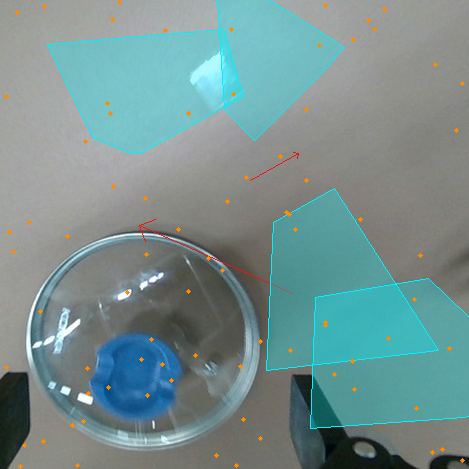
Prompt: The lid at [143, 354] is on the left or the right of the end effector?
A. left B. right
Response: A.

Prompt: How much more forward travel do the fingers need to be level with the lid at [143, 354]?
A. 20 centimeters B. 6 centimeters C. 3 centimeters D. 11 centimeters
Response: D.

